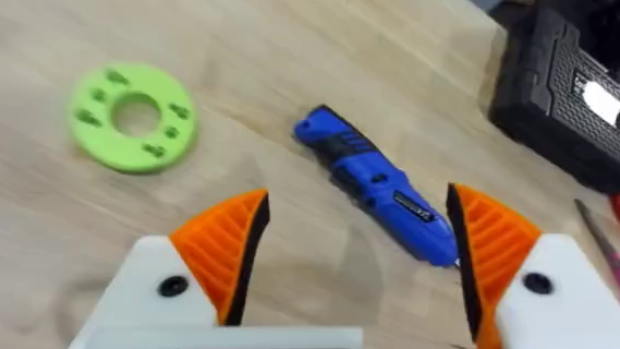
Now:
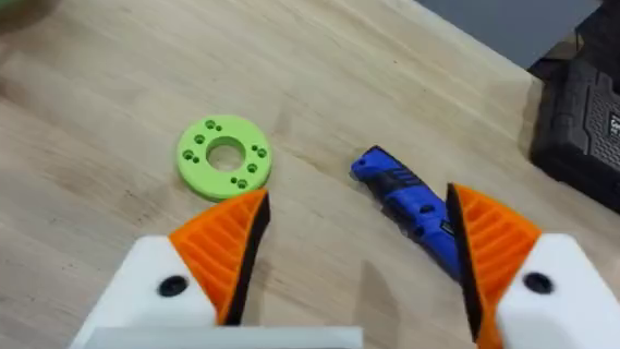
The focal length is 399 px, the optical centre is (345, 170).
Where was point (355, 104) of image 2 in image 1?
[300, 52]
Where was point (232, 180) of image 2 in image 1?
[147, 148]
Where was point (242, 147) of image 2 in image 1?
[157, 106]
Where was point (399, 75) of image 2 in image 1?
[351, 19]
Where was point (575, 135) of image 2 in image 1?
[539, 94]
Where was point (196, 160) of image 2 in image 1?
[97, 123]
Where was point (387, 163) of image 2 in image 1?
[336, 125]
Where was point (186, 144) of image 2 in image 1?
[82, 102]
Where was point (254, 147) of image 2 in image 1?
[173, 106]
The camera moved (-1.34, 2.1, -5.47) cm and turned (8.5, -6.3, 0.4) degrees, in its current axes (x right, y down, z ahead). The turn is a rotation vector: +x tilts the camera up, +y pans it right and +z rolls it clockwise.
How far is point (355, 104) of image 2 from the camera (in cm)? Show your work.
In image 1: (300, 52)
Lens distortion: small
Without the rotation = (300, 52) rotated by (-8.5, 6.3, -0.4) degrees = (344, 115)
Parallax in x = 344 - 355 = -11 px
Pixels from centre = 344 - 345 = -1 px
Depth = (focal length * move right - pixels from centre * move ahead) / parallax = (399 * (-1.34) - (-1) * (-5.47)) / (-11) = (-534.66 - 5.47) / (-11) = -540.13 / (-11) = 49.1 cm
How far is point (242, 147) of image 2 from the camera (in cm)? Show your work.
In image 1: (157, 106)
Lens distortion: small
Without the rotation = (157, 106) rotated by (-8.5, 6.3, -0.4) degrees = (210, 168)
Parallax in x = 210 - 242 = -32 px
Pixels from centre = 210 - 345 = -135 px
Depth = (focal length * move right - pixels from centre * move ahead) / parallax = (399 * (-1.34) - (-135) * (-5.47)) / (-32) = (-534.66 - 738.45) / (-32) = -1273.11 / (-32) = 39.8 cm
